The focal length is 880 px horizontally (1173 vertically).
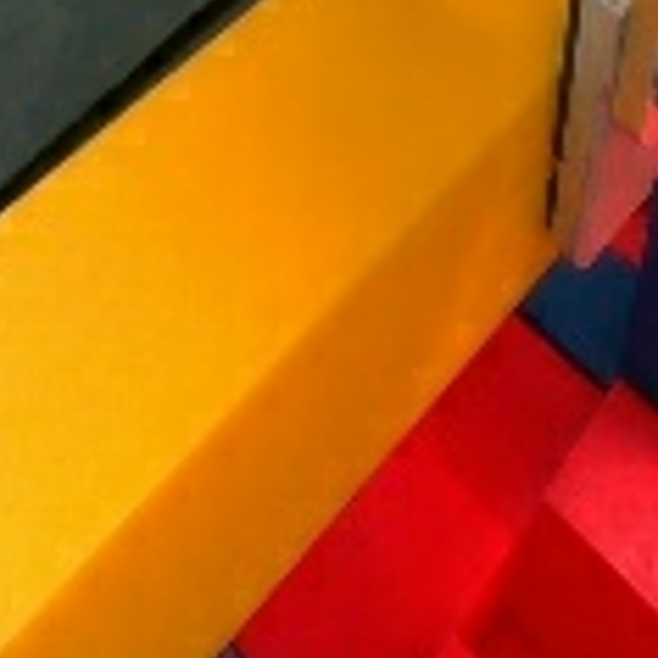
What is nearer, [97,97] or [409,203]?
[409,203]

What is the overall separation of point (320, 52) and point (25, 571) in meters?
0.06

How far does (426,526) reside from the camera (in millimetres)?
224

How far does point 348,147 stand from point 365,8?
0.02m

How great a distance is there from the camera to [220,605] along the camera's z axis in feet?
0.38

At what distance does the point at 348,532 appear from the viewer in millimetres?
227

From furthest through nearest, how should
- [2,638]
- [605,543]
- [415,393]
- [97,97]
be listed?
[97,97], [605,543], [415,393], [2,638]

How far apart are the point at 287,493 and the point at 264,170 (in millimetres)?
31

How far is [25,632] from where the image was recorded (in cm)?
8.7

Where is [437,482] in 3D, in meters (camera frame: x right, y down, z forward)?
(0.029, 0.030, 0.229)

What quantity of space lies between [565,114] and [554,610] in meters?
0.14

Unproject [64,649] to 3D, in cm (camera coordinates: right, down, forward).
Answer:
(-2.7, 2.4, 9.4)

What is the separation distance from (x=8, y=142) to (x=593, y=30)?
28.5cm

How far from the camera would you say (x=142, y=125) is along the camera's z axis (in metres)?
0.11

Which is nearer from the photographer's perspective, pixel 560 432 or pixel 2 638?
pixel 2 638

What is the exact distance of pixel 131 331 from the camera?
0.10 metres

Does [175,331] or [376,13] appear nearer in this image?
[175,331]

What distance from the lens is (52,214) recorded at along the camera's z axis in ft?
0.36

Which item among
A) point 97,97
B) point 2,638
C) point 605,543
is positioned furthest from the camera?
point 97,97

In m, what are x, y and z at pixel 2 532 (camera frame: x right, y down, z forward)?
(-0.032, 0.015, 0.091)

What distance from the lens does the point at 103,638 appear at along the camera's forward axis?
98mm

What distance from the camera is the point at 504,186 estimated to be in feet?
0.39
